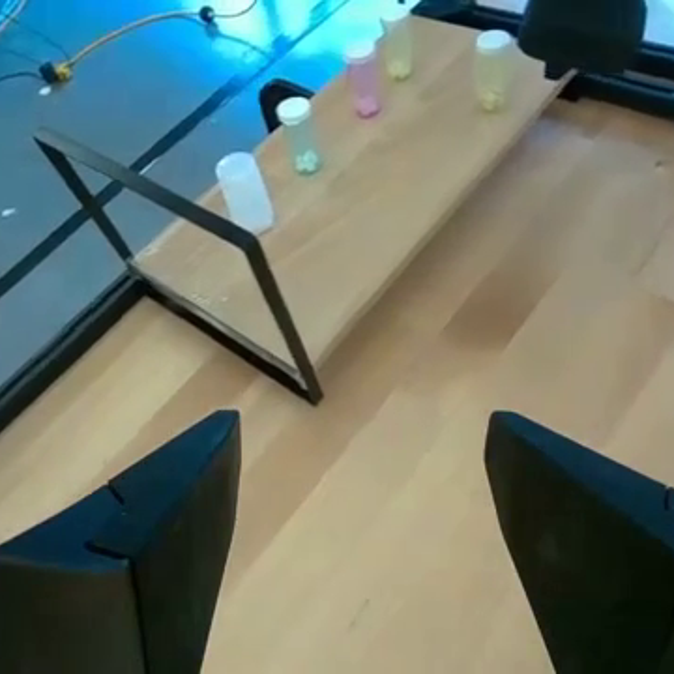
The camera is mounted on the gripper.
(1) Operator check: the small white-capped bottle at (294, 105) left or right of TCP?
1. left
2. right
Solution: 1.
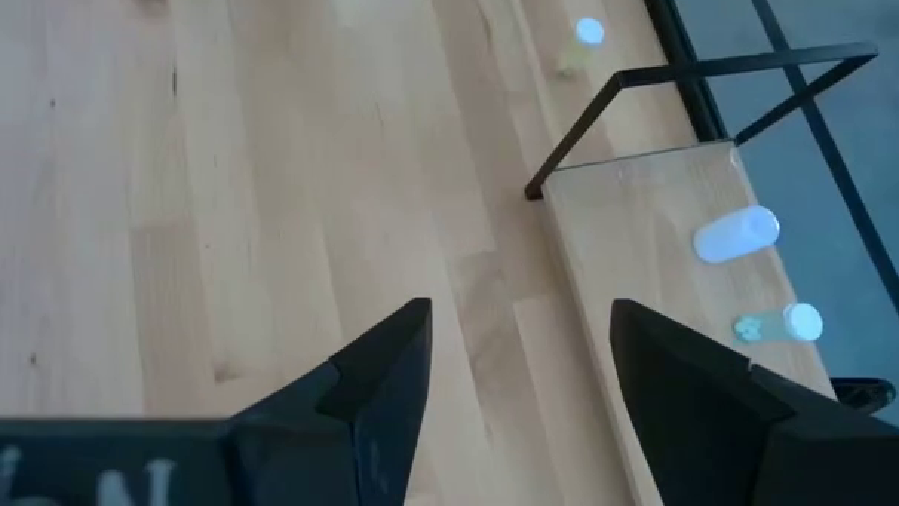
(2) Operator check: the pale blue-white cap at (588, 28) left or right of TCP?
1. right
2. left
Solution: 1.
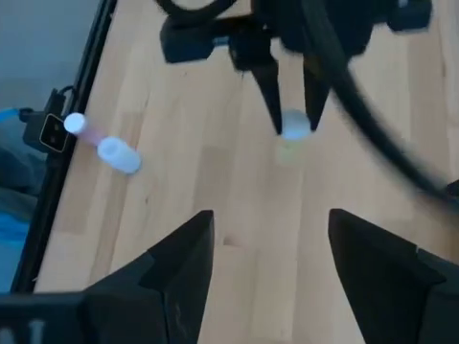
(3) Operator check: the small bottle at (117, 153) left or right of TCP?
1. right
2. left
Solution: 2.
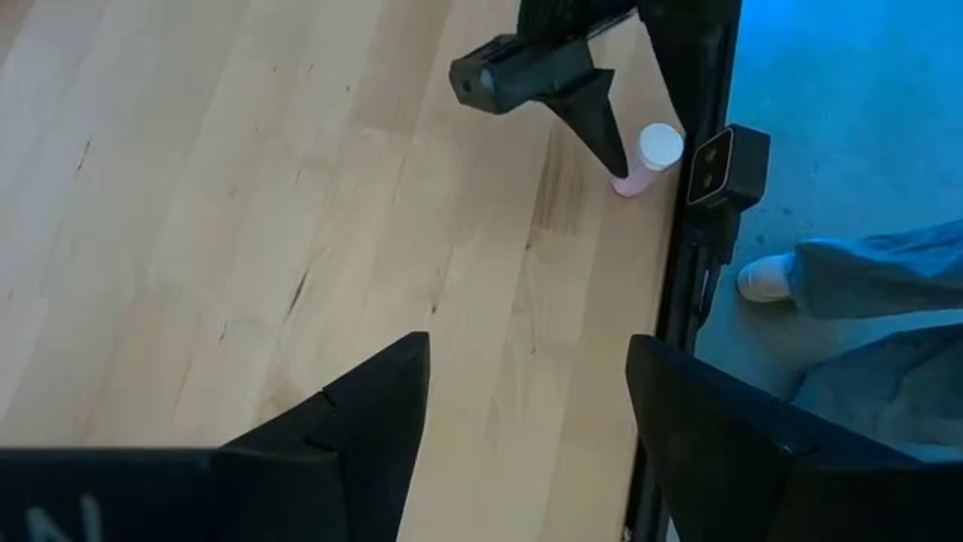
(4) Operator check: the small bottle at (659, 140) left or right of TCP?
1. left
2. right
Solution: 2.
